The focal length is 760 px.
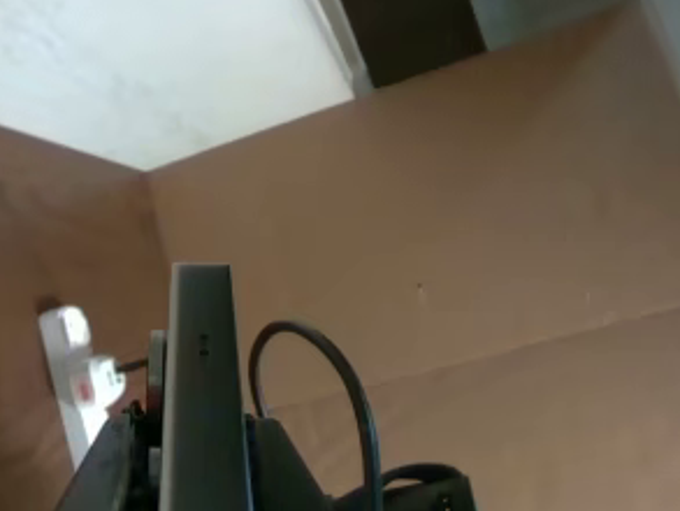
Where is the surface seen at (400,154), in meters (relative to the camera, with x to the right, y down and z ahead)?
(0.084, -0.148, 1.116)

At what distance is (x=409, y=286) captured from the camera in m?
1.113

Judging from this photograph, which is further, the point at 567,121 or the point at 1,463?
the point at 567,121

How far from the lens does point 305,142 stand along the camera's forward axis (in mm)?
1146

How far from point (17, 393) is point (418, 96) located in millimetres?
699

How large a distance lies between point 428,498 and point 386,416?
818 millimetres

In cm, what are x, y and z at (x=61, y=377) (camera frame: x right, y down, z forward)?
(-28.2, 12.4, 74.1)

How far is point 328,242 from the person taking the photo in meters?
1.136

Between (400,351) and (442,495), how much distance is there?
80.8 centimetres

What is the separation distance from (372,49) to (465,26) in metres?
0.130

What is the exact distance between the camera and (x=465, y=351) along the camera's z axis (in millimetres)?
1098

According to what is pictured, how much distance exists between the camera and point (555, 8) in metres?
1.070

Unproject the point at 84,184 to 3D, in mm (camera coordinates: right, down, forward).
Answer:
(-338, -93, 960)

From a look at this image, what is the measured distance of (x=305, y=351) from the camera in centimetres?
113.9

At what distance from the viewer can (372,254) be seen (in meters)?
1.123

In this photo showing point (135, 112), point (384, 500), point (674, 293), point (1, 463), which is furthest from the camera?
point (674, 293)

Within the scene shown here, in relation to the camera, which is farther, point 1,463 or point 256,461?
point 1,463

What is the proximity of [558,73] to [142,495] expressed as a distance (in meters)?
1.085

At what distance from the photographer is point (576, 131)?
1072 mm

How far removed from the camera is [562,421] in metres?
1.075

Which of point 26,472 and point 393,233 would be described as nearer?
point 26,472

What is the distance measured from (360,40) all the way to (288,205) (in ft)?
0.906

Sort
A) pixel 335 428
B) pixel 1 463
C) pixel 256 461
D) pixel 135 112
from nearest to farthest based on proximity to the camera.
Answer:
pixel 256 461, pixel 1 463, pixel 135 112, pixel 335 428
